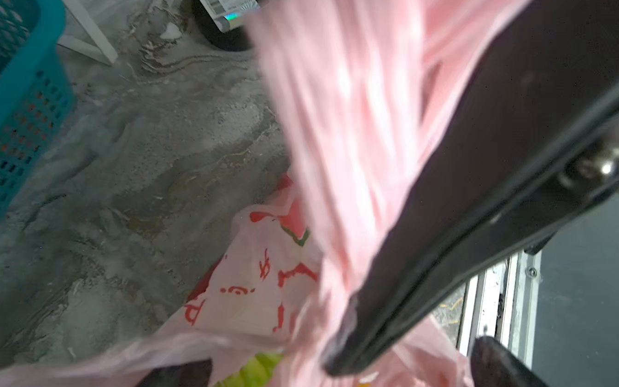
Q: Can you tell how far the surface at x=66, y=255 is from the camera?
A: About 29.2 centimeters.
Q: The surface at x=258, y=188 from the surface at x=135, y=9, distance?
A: I get 22.6 centimeters.
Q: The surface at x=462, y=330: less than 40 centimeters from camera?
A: yes
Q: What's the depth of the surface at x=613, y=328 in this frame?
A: The depth is 34.5 centimeters.
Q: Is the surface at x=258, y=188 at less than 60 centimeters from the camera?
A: yes
